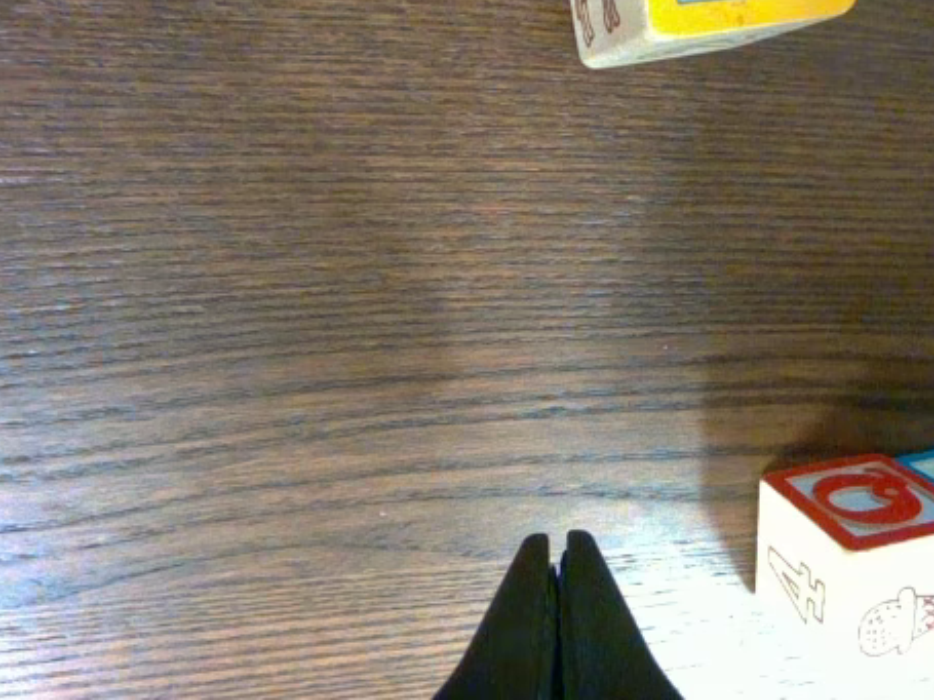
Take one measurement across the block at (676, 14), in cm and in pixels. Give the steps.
Real span ≈ 3.8 cm
Edge pixels: (573, 14), (838, 14)
Span in pixels = 838 - 573 = 265 px
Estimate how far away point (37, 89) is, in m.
0.092
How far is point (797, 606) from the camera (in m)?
0.125
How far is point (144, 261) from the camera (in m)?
0.100
